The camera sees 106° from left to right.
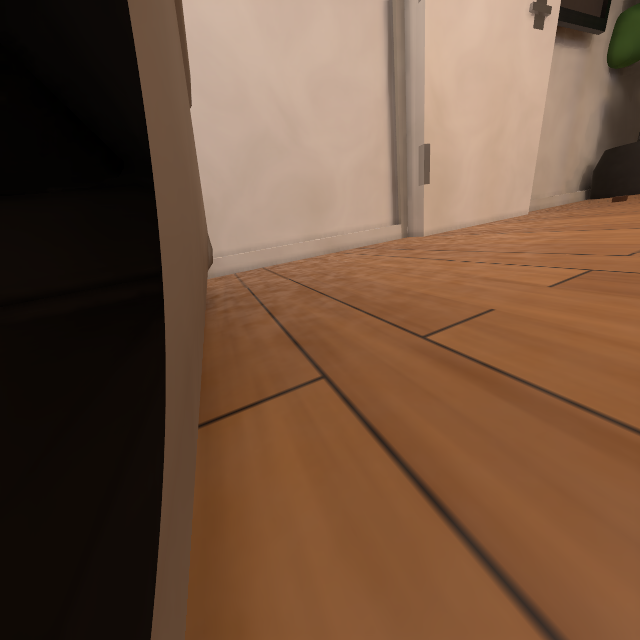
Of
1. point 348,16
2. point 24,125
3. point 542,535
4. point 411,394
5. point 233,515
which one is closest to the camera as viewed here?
point 542,535

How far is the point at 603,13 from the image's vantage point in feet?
5.154

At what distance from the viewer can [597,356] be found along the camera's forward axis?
0.208 meters

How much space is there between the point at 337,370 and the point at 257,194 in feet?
3.676

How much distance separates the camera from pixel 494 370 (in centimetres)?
21.2

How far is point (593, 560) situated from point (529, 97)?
2.175 m

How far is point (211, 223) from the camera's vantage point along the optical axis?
107.2 centimetres

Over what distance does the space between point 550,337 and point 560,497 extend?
188 mm

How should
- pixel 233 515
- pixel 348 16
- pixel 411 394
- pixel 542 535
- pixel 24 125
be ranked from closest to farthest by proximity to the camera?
1. pixel 542 535
2. pixel 233 515
3. pixel 411 394
4. pixel 24 125
5. pixel 348 16

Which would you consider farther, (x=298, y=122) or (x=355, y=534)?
(x=298, y=122)

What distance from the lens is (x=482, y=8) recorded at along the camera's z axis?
1.109 metres

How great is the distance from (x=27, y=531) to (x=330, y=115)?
1.509 m

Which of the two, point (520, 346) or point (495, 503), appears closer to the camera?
point (495, 503)

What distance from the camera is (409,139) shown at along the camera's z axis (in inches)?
49.17

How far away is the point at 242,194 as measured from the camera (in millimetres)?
1090

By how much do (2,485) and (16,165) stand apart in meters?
0.404

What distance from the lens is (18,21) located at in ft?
0.525

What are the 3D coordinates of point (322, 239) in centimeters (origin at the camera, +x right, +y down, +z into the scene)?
(1.3, -41.6, 123.0)

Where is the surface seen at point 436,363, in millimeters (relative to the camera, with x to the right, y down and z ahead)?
(115, 43, 234)

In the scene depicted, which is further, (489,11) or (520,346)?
(489,11)

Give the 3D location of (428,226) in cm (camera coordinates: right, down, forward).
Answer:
(60.8, -52.4, 133.4)

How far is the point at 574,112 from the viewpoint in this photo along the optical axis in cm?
183.9

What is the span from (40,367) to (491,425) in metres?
0.418
